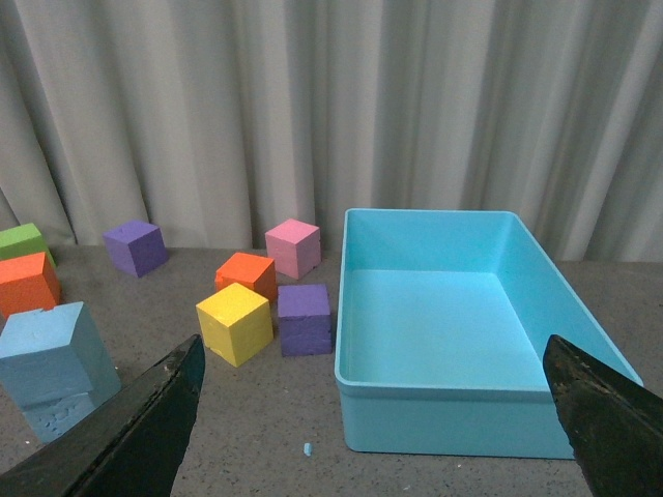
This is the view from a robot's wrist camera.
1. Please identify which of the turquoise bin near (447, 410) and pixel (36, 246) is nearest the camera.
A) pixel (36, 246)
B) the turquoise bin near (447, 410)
B) the turquoise bin near (447, 410)
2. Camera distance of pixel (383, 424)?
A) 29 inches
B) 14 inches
B) 14 inches
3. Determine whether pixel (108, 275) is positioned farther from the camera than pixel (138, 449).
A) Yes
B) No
A) Yes
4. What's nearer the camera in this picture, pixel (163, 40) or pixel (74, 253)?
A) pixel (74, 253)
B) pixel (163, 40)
B) pixel (163, 40)
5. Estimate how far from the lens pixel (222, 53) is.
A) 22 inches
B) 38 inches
A) 22 inches
